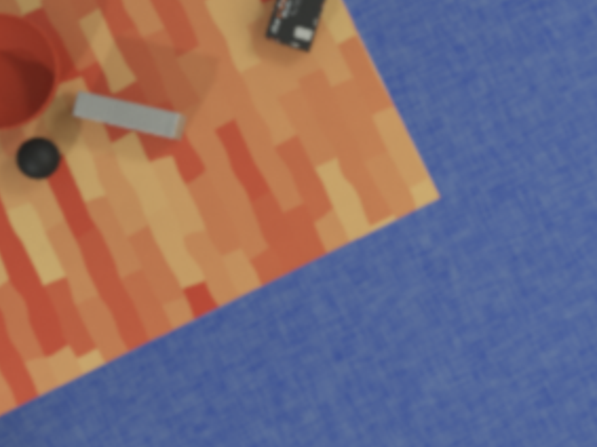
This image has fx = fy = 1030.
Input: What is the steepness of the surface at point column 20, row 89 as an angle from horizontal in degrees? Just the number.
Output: 0
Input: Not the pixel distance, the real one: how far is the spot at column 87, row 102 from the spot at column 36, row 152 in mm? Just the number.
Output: 59
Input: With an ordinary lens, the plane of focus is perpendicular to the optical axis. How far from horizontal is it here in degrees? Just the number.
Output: 4
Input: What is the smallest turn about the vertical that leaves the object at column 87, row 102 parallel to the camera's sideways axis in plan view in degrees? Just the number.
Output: 13
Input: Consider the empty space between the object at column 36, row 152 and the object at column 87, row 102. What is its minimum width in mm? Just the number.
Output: 30
